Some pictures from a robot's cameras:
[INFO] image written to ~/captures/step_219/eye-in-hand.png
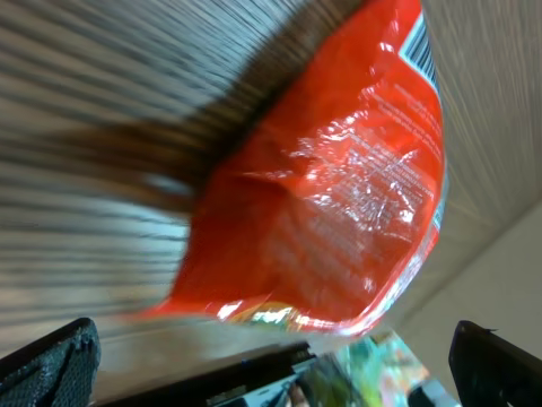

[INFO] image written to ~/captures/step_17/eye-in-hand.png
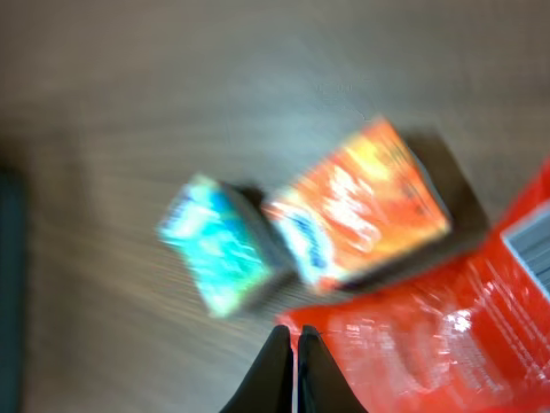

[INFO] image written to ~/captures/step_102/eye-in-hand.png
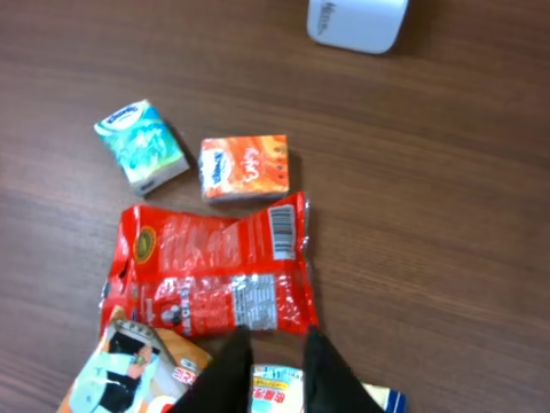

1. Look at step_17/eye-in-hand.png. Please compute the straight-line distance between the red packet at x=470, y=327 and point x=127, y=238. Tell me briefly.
26.8 cm
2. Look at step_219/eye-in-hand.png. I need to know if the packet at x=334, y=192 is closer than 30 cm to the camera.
Yep.
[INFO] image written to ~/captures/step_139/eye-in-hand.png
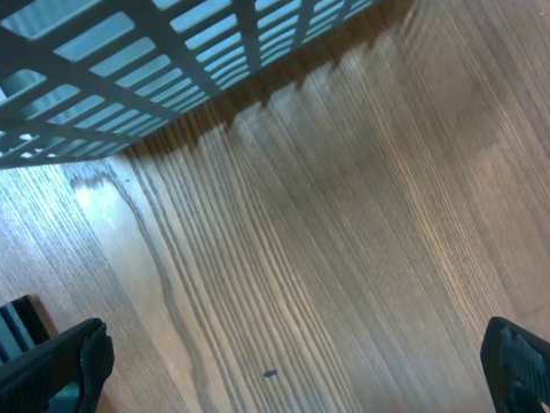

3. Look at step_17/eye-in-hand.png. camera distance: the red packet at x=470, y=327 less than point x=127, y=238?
Yep.
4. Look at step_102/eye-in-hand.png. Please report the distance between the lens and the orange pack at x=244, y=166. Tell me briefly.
Somewhere near 30.8 cm.
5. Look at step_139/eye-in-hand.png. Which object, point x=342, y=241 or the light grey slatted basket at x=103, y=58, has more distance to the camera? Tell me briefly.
Point x=342, y=241 lies farther out.
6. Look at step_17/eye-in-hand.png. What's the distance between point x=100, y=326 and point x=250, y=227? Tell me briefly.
The distance is about 21.9 cm.
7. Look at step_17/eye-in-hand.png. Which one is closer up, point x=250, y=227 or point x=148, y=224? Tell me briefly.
Point x=250, y=227 sits closer.
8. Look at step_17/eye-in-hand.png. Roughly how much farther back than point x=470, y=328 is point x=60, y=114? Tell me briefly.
Point x=60, y=114 sits 26.9 cm further back.
